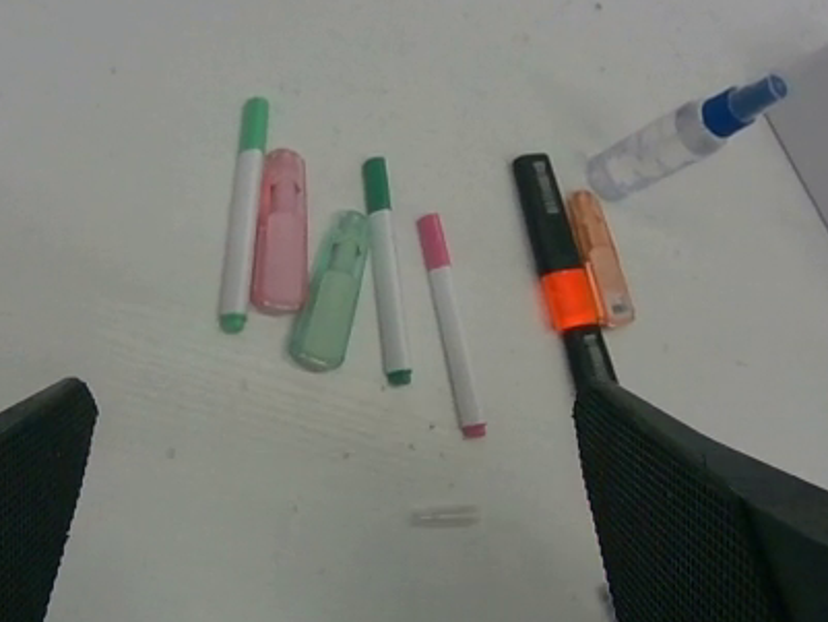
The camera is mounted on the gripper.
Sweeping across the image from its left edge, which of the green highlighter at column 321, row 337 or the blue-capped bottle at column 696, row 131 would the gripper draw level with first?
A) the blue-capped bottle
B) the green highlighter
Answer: B
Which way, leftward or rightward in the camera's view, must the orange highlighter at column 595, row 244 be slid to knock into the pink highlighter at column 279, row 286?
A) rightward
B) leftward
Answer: B
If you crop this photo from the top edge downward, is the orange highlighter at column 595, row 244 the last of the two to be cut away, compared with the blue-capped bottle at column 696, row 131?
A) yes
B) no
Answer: A
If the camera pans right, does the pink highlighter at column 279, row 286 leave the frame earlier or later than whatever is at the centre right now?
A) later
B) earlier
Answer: B
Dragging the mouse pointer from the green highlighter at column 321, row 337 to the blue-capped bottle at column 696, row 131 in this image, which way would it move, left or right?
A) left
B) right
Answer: B
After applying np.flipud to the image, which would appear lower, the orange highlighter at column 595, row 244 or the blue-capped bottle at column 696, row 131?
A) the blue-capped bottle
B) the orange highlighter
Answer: A
